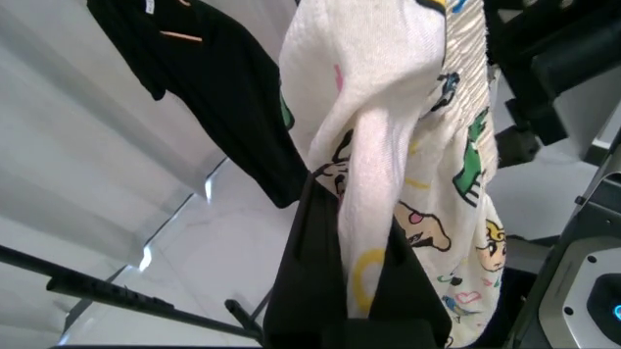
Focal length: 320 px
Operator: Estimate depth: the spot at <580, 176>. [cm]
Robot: 101.3
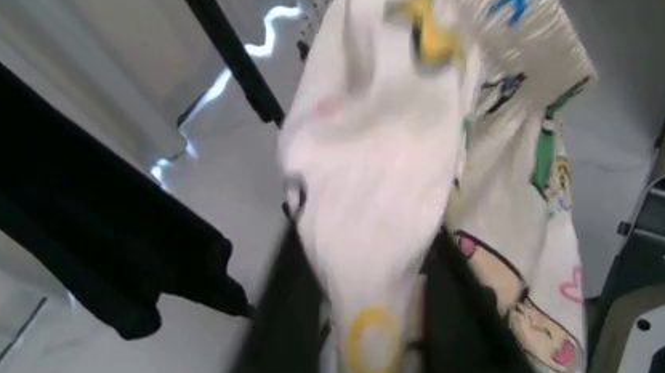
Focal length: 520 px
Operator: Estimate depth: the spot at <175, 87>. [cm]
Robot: 165.2
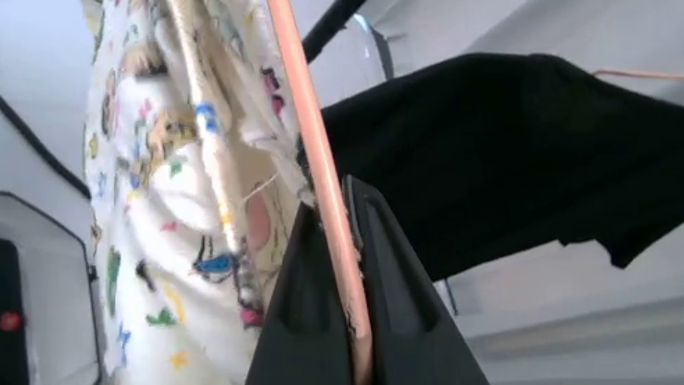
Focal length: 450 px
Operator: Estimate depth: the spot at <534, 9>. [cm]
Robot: 136.1
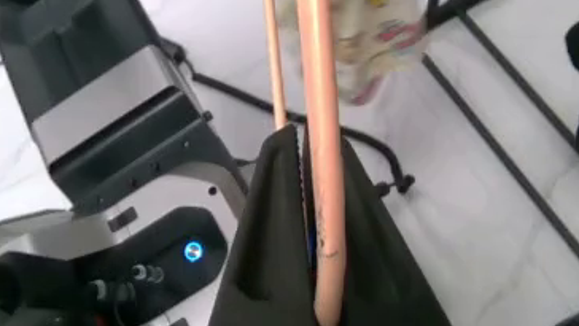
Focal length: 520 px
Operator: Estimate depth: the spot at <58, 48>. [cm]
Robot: 49.0
